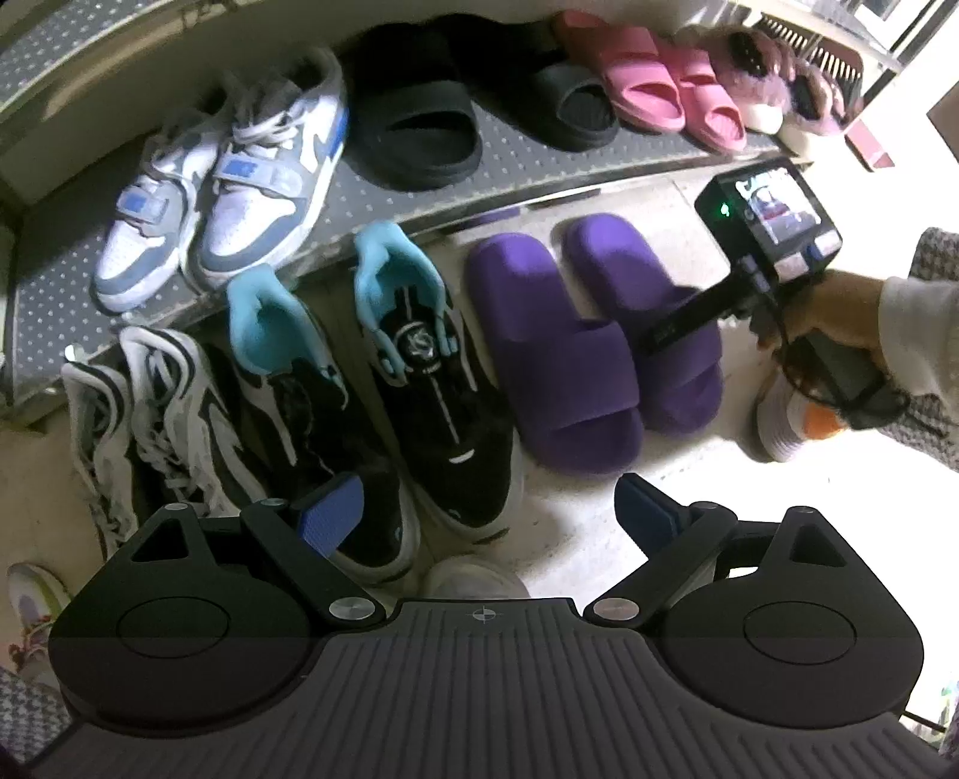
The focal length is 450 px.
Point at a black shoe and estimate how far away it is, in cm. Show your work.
Position in the image: (451, 420)
Endpoints: (379, 222), (494, 538)
Size in pixels = √((494 − 379)² + (538 − 222)²) = 336 px
Actual size ≈ 25.4 cm
Distance from the camera = focal length × actual size ÷ size in pixels = 450 × 25.4 ÷ 336 = 34.0 cm
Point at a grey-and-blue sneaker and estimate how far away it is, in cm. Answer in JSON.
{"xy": [274, 171], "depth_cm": 30.1}
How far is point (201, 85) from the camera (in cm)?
28.8
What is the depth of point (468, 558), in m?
0.319
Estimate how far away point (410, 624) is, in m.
0.057
